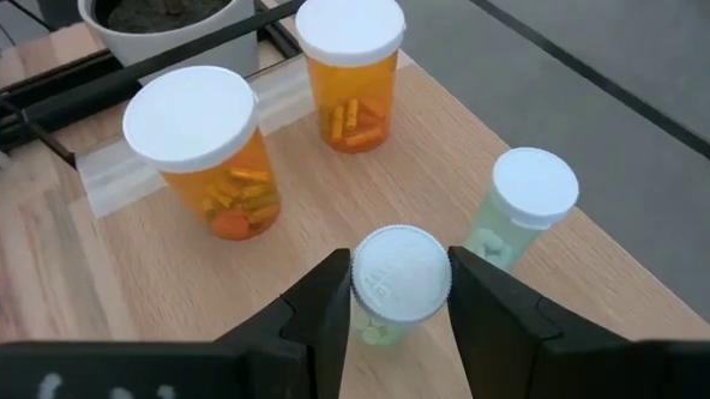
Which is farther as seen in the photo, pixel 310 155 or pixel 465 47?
pixel 465 47

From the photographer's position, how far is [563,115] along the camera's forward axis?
1.49 m

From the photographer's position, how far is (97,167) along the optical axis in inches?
7.92

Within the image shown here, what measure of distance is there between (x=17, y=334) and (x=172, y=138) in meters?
0.30

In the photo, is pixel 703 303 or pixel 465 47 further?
pixel 465 47

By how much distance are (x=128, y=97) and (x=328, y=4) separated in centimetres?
36.7

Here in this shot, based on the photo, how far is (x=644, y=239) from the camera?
3.986 feet

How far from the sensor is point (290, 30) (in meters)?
0.46

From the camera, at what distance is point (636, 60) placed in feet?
5.37

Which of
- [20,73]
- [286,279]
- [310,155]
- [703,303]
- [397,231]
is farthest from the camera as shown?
[703,303]

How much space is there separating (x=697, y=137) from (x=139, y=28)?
1827 mm

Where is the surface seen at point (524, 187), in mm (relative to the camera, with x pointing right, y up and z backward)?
(52, 4, -117)

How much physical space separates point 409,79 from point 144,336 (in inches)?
7.31

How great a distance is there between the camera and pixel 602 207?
1.28 meters

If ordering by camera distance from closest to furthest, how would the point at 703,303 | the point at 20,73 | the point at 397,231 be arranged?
the point at 397,231 < the point at 20,73 < the point at 703,303

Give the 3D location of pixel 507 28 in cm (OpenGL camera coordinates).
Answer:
(71.1, 79.8, -177.5)

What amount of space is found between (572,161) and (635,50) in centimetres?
74.0

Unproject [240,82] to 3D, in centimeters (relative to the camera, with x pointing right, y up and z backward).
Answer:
(-4.0, 4.1, -13.6)

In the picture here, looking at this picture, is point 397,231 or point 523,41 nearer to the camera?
point 397,231

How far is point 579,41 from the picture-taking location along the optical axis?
171.3cm

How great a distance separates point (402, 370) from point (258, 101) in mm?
160

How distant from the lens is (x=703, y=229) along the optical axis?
121.9 cm

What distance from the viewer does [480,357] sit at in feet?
0.26
